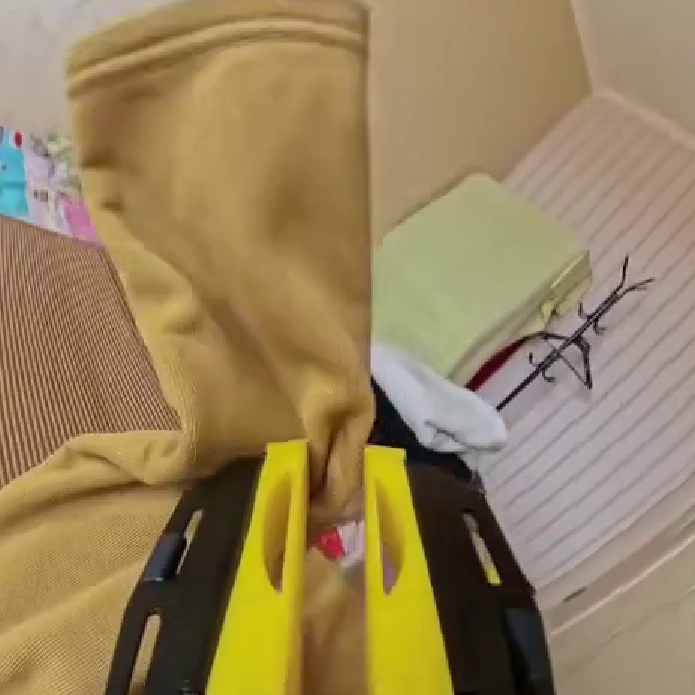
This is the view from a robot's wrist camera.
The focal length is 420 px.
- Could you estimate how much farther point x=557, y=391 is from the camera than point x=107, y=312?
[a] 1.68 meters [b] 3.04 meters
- [a]
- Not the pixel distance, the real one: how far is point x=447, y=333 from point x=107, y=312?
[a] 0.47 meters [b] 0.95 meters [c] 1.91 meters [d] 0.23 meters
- [c]
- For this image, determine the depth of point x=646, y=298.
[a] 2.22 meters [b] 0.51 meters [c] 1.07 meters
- [a]
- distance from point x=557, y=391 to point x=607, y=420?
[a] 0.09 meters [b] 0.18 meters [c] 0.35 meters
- [c]
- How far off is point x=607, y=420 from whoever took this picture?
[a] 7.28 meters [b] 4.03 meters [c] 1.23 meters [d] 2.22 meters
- [d]
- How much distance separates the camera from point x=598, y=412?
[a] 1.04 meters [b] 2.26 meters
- [b]
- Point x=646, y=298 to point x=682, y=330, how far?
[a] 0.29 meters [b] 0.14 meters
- [a]
